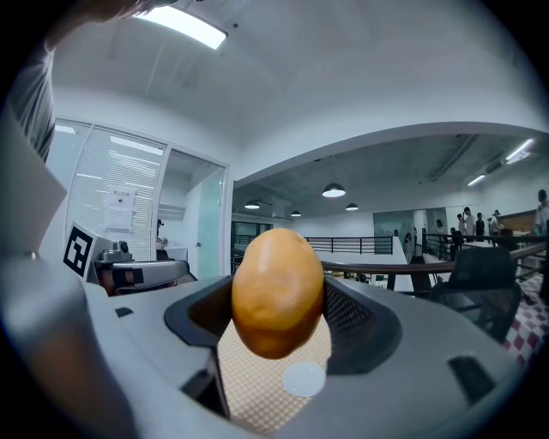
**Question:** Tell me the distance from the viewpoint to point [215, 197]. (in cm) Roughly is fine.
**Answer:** 207 centimeters

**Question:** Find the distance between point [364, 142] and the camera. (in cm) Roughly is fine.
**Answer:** 103 centimeters

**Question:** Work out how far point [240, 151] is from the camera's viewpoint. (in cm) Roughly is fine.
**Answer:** 223 centimeters

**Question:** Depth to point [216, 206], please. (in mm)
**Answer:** 2025 millimeters

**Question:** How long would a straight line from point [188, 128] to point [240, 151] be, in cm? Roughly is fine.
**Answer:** 99 centimeters

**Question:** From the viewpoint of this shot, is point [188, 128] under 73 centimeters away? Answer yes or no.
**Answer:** no

